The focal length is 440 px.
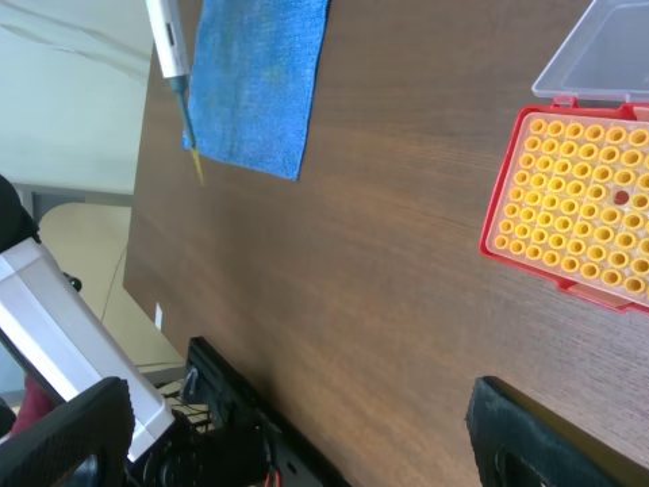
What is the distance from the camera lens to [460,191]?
0.334m

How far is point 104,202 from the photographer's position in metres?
1.461

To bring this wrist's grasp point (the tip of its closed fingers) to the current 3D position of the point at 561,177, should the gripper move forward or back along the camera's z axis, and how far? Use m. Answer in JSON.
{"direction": "forward", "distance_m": 0.131}

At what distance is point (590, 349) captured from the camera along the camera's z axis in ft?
0.885

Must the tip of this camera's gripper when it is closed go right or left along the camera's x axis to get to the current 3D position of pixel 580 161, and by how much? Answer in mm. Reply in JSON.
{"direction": "right", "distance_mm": 130}

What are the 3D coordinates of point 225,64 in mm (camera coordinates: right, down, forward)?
(-135, -242, 591)

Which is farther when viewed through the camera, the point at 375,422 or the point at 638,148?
the point at 375,422

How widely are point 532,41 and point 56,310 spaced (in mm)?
402

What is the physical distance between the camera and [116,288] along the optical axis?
150.0 centimetres

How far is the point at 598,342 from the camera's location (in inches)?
10.51

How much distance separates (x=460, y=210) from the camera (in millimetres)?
334

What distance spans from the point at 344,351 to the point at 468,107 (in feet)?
0.775

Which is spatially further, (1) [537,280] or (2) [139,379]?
(2) [139,379]

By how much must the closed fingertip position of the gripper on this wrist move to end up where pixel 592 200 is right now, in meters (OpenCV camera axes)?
(0.134, -0.056, 0.123)

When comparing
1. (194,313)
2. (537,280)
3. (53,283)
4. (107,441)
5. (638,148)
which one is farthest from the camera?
(194,313)

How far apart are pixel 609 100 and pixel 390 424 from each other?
284mm

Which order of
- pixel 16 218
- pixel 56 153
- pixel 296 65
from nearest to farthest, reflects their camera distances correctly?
pixel 16 218 → pixel 296 65 → pixel 56 153

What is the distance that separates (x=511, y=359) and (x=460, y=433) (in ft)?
0.237

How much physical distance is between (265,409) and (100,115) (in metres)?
1.213

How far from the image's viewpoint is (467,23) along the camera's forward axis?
333 mm

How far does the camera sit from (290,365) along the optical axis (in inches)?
18.89

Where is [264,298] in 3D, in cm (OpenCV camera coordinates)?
(-7.2, 6.5, 51.9)

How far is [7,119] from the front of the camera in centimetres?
120.2

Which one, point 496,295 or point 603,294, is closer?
point 603,294

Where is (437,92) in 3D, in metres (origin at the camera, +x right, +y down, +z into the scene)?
(0.087, -0.117, 0.350)

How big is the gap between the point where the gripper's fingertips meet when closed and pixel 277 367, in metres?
0.416

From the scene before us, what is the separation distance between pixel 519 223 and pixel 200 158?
0.504 meters
